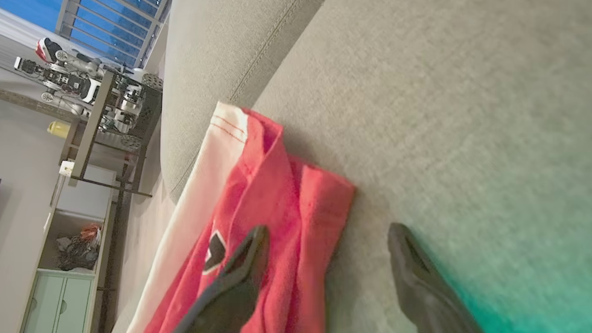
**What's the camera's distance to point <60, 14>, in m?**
2.810 m

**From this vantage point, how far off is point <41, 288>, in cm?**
177.9 cm

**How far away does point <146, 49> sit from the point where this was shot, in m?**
3.159 m

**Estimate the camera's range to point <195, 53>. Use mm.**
512 mm

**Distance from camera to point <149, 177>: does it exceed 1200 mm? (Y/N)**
Y

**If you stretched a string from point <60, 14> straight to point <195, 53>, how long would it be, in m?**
3.207 m

